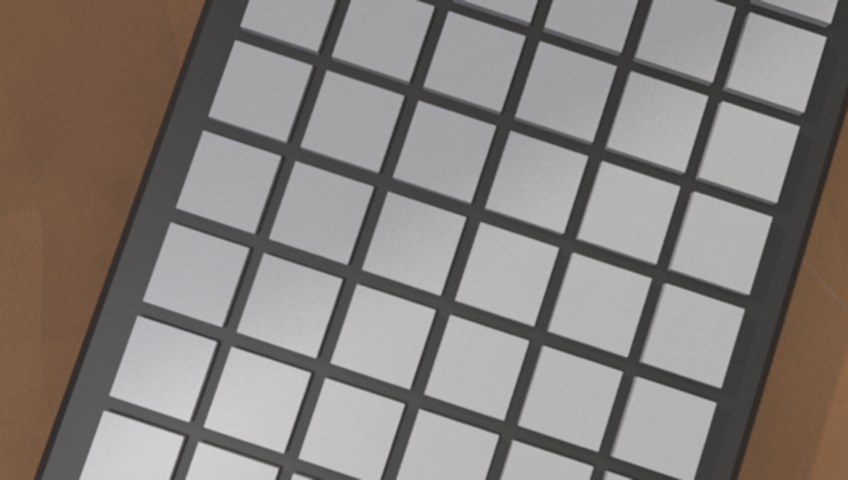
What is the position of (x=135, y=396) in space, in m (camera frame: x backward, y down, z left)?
(-0.229, 0.030, 0.055)

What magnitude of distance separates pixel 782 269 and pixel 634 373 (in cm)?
3.6

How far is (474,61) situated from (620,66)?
30 mm

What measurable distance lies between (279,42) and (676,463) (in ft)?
0.371

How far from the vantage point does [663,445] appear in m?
0.231

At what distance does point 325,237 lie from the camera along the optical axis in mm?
233

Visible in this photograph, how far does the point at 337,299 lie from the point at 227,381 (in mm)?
26

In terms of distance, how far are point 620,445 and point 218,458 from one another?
0.077 meters

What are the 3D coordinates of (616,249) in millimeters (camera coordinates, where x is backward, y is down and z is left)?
(-234, 2, -38)

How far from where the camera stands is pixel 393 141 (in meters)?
0.238

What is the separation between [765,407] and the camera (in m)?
0.249

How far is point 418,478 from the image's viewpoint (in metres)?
0.229

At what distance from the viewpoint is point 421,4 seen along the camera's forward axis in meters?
0.238

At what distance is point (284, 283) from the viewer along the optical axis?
23.2cm

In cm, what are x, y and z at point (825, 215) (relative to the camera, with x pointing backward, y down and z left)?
(-25.3, -0.5, -8.5)

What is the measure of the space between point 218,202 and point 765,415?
12.0 centimetres

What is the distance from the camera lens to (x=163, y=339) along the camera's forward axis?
0.757 ft

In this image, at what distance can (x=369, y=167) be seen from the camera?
0.235 meters
